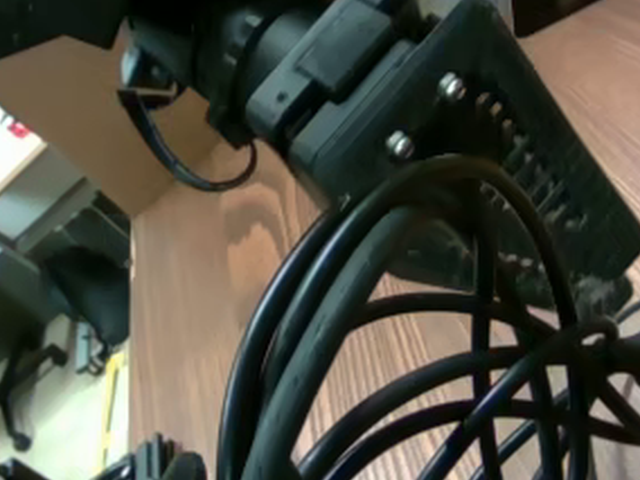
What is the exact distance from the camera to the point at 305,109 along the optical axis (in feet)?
0.686

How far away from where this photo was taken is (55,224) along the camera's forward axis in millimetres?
2619

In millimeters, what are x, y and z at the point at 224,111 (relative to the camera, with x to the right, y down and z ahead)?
(-34, -46, 257)

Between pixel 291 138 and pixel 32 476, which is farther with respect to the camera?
pixel 32 476

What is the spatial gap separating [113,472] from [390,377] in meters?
0.248

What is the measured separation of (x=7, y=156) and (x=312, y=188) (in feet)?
6.752

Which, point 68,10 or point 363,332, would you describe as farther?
point 363,332

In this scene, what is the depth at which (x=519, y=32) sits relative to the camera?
25.3 centimetres

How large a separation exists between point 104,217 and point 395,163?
2.546m

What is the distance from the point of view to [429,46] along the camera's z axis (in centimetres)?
19.7

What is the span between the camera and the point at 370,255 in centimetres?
9.2

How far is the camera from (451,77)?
198mm

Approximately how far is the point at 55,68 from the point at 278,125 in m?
0.686

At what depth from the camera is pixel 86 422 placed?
2264 mm

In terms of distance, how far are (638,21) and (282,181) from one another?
0.344 meters

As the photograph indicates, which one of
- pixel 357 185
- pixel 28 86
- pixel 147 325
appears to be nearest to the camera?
pixel 357 185

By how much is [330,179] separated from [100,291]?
239.1 centimetres

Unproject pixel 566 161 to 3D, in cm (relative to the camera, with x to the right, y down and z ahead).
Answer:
(6.5, -2.1, 20.2)

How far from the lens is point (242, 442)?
0.087m

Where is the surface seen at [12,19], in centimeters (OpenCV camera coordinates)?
(-10.7, -7.7, 24.2)

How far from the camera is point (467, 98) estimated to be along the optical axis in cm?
20.1

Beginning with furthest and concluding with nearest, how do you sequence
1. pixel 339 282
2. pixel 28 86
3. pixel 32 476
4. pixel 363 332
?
pixel 28 86 → pixel 363 332 → pixel 32 476 → pixel 339 282

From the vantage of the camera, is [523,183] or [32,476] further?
[32,476]
